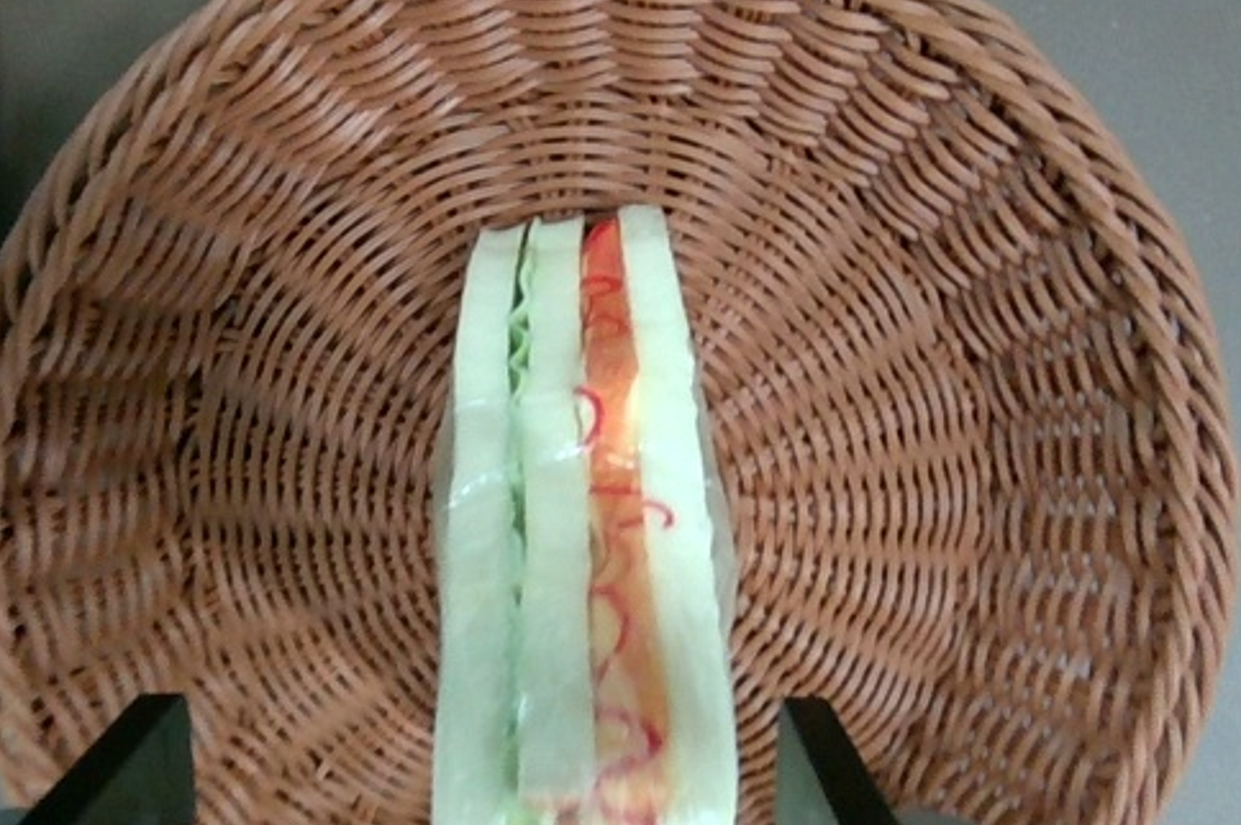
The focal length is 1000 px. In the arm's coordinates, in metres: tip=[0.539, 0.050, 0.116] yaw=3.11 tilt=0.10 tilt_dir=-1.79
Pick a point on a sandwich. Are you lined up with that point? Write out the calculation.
Sandwich: pixel (580, 585)
Going straight down, the gripper lands at: (492, 710)
Offset right in the picture ≈ 0.015 m
Offset up in the picture ≈ 0.016 m
Picture right, in the arm's axes = (cos(yaw), sin(yaw)) = (cos(3.11), sin(3.11)) = (-1.000, 0.032)
Picture up, in the arm's axes = (-sin(yaw), cos(yaw)) = (-0.032, -1.000)
Move = offset right × picture right + offset up × picture up = 0.015 × (-1.000, 0.032) + 0.016 × (-0.032, -1.000) = (-0.016, -0.016) m
New position = tip + move = (0.539, 0.050) + (-0.016, -0.016) = (0.523, 0.034) m
Distance to move = √((-0.016)² + (-0.016)²) = 0.023 m
Lined up (within 0.02 m)? 0.023 ≥ 0.02, so no
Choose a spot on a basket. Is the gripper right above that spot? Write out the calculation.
Basket: pixel (970, 224)
Going straight down, the gripper lands at: (492, 710)
Offset right in the picture ≈ 0.115 m
Offset up in the picture ≈ 0.087 m
Picture right, in the arm's axes = (cos(yaw), sin(yaw)) = (cos(3.11), sin(3.11)) = (-1.000, 0.032)
Picture up, in the arm's axes = (-sin(yaw), cos(yaw)) = (-0.032, -1.000)
Move = offset right × picture right + offset up × picture up = 0.115 × (-1.000, 0.032) + 0.087 × (-0.032, -1.000) = (-0.118, -0.083) m
New position = tip + move = (0.539, 0.050) + (-0.118, -0.083) = (0.421, -0.033) m
Distance to move = √((-0.118)² + (-0.083)²) = 0.144 m
Lined up (within 0.02 m)? 0.144 ≥ 0.02, so no
